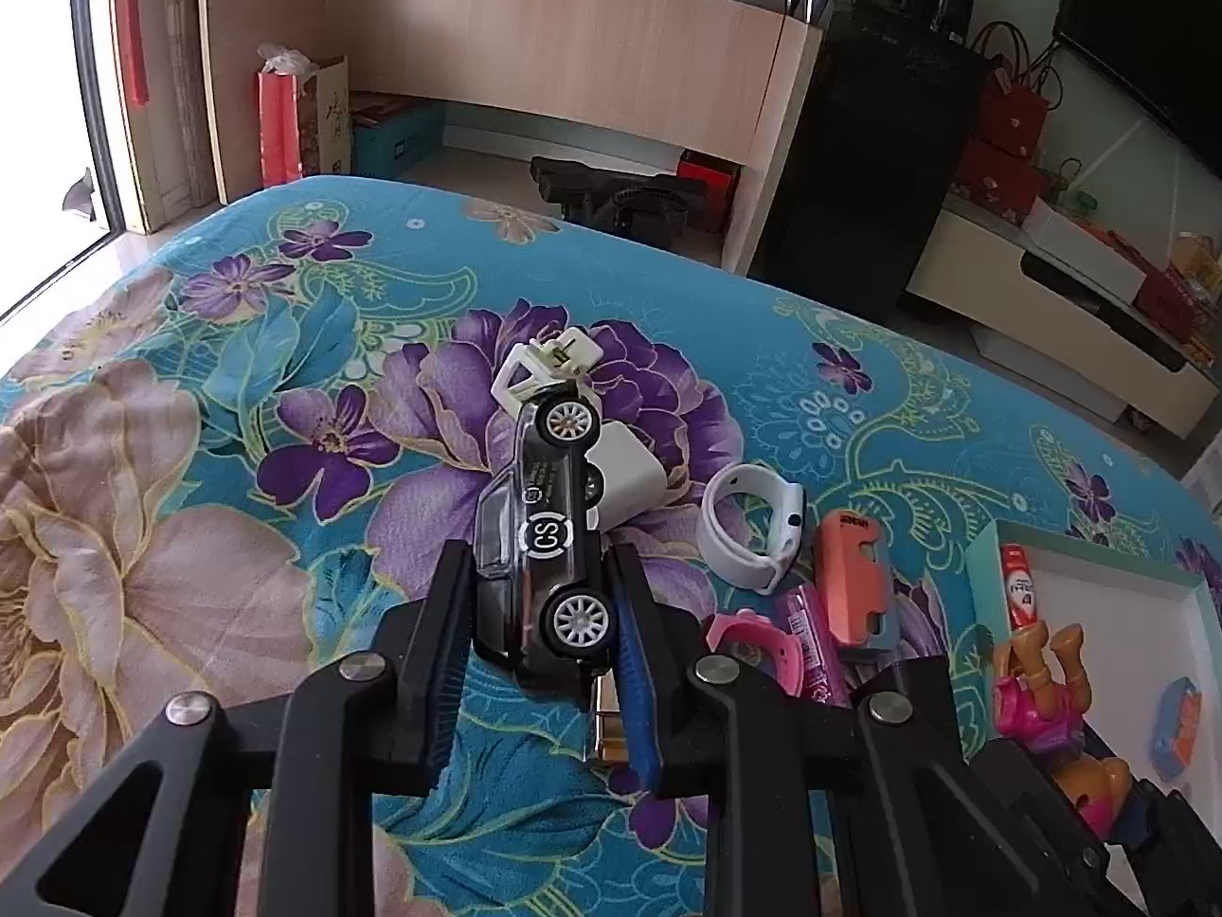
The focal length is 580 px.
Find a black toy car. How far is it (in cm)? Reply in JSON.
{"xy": [546, 623], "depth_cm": 10.1}
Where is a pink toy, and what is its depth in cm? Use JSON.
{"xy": [750, 637], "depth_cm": 20.9}
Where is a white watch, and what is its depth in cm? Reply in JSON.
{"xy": [745, 567], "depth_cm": 22.1}
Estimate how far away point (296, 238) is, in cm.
38.5
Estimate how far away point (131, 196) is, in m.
1.135
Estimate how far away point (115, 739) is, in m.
0.145
